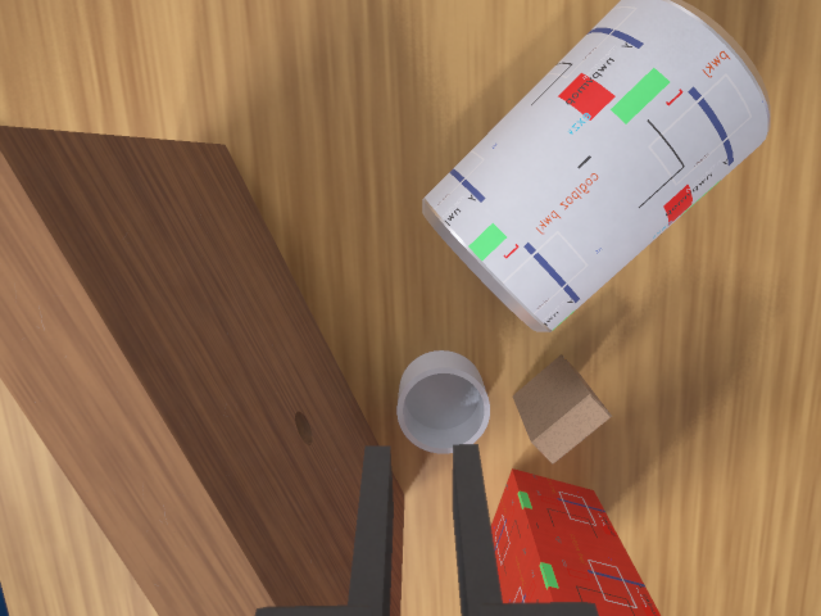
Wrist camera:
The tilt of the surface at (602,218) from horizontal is 13°.
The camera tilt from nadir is 14°.
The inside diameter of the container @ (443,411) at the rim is 37 millimetres.
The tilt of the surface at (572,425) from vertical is 90°.
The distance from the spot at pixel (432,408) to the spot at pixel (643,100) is 165 millimetres.
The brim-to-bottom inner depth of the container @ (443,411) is 19 millimetres.
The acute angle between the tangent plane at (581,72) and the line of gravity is 34°.
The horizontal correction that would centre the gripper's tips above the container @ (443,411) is 53 millimetres.
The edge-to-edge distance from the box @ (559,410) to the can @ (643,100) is 29 millimetres.
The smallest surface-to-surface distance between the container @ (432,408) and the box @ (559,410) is 14 millimetres.
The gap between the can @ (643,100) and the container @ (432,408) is 36 millimetres.
